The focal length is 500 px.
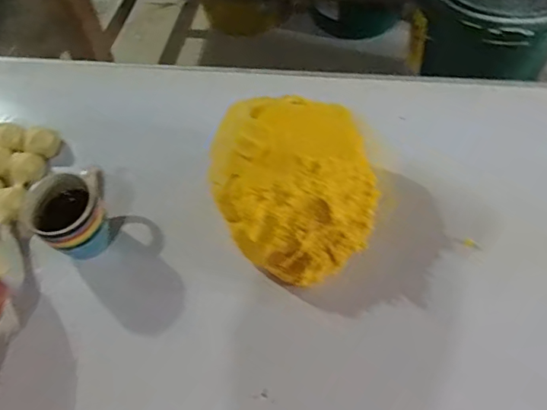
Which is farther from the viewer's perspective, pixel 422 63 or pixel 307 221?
pixel 422 63

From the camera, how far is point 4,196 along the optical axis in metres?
0.699

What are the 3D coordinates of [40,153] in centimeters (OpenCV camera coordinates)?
(-35.1, -7.9, 74.3)

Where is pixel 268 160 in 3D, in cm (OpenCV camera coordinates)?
(-0.5, -5.3, 58.2)

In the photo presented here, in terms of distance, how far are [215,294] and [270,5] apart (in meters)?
1.763

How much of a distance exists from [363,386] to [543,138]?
415 millimetres

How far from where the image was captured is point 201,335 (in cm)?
62.6

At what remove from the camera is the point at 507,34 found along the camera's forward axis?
1203 millimetres

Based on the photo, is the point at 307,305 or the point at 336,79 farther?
the point at 336,79

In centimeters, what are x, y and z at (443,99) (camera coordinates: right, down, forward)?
(26.7, -16.6, 77.9)

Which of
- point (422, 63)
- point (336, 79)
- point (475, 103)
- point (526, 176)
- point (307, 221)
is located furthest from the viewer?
point (422, 63)

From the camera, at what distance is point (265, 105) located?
0.616m

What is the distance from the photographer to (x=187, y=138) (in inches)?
30.30

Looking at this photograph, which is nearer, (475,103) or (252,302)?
(252,302)

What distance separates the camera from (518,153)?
0.693 m

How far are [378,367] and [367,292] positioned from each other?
92 mm

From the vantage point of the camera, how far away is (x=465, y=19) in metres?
1.225

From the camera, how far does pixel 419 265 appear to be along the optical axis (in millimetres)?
642

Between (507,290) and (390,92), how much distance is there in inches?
14.05

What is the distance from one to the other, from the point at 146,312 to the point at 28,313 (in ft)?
0.492

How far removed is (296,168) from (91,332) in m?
0.325

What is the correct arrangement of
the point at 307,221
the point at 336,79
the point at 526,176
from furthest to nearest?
the point at 336,79, the point at 526,176, the point at 307,221

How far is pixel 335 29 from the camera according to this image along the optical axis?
2.124 meters
